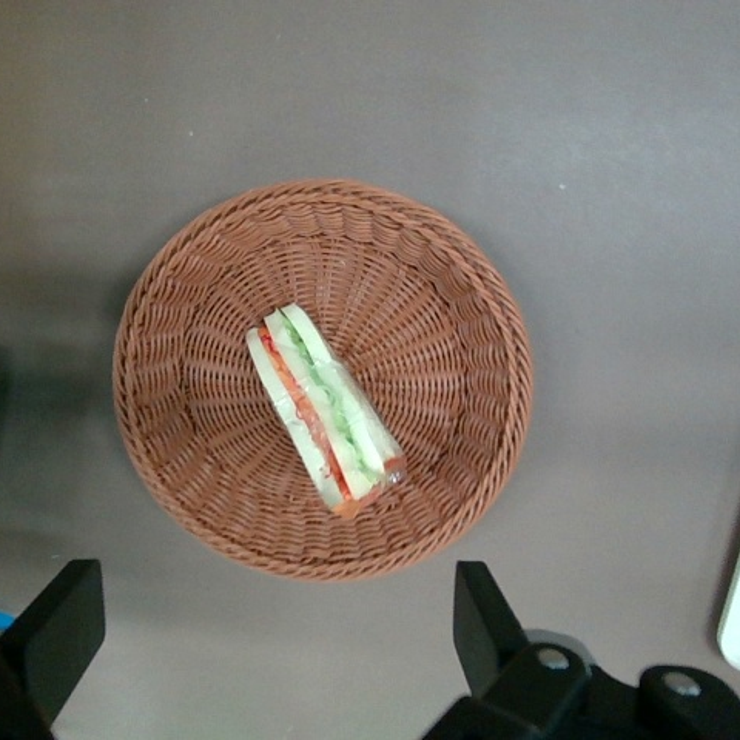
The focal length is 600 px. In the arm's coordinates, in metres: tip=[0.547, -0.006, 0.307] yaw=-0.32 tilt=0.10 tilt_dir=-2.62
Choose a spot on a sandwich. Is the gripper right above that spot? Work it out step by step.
Sandwich: pixel (324, 409)
Where the gripper would land: (331, 370)
Gap right in the image ≈ -0.004 m
Gap up in the image ≈ -0.021 m
Image right, in the arm's axes = (cos(yaw), sin(yaw)) = (cos(-0.32), sin(-0.32)) = (0.949, -0.315)
Image up, in the arm's axes = (-sin(yaw), cos(yaw)) = (0.315, 0.949)
Move = gap right × image right + gap up × image up = -0.004 × (0.949, -0.315) + (-0.021) × (0.315, 0.949) = (-0.010, -0.019) m
New position = tip + move = (0.547, -0.006) + (-0.010, -0.019) = (0.537, -0.025) m
Length of the move = √((-0.010)² + (-0.019)²) = 0.021 m
Lined up (within 0.02 m)? 0.021 ≥ 0.02, so no
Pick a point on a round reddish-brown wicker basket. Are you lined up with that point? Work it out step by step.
Round reddish-brown wicker basket: pixel (178, 292)
Where the gripper would land: (331, 370)
Gap right in the image ≈ -0.110 m
Gap up in the image ≈ 0.049 m
Image right, in the arm's axes = (cos(yaw), sin(yaw)) = (cos(-0.32), sin(-0.32)) = (0.949, -0.315)
Image up, in the arm's axes = (-sin(yaw), cos(yaw)) = (0.315, 0.949)
Move = gap right × image right + gap up × image up = -0.110 × (0.949, -0.315) + 0.049 × (0.315, 0.949) = (-0.089, 0.081) m
New position = tip + move = (0.547, -0.006) + (-0.089, 0.081) = (0.458, 0.075) m
Length of the move = √((-0.089)² + 0.081²) = 0.120 m
Lined up (within 0.02 m)? 0.120 ≥ 0.02, so no
